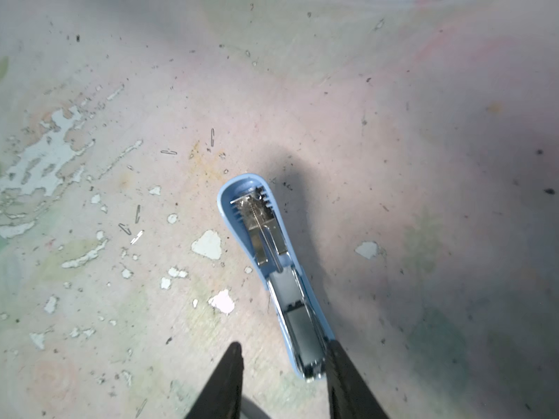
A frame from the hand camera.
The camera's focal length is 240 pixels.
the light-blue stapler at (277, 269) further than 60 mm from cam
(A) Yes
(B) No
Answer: A
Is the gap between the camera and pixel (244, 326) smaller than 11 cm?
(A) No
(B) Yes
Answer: A
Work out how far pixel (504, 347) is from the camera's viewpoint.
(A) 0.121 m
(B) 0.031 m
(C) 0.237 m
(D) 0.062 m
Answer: A
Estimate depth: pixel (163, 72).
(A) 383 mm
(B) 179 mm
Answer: B
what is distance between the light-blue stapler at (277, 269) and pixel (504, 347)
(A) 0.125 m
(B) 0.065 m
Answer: A
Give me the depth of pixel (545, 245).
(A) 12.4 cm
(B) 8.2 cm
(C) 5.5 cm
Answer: A
